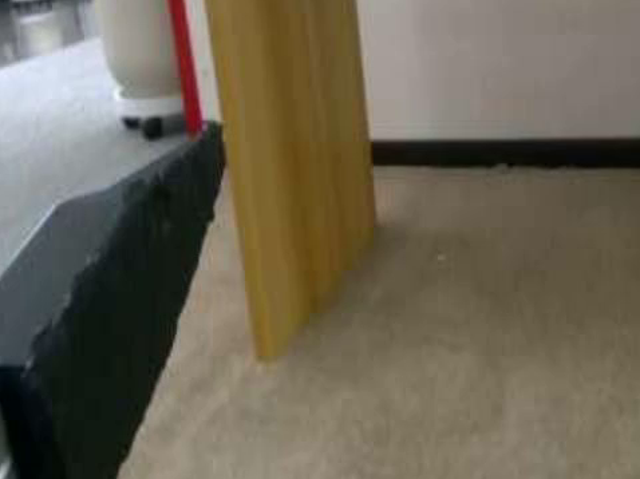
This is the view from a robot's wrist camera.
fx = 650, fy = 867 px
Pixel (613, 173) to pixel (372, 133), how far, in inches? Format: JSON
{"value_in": 22.8}
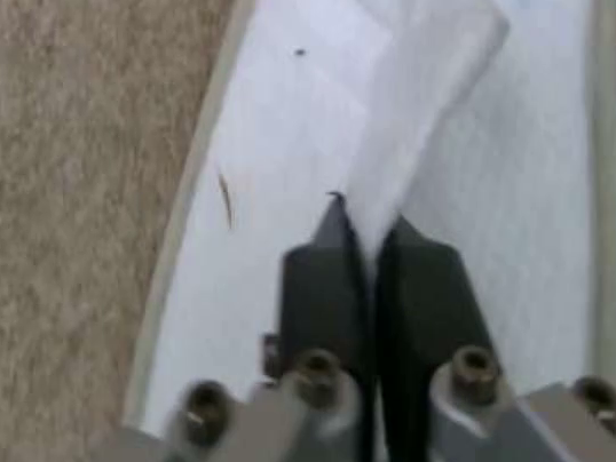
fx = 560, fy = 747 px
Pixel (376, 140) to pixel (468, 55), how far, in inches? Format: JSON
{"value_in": 1.1}
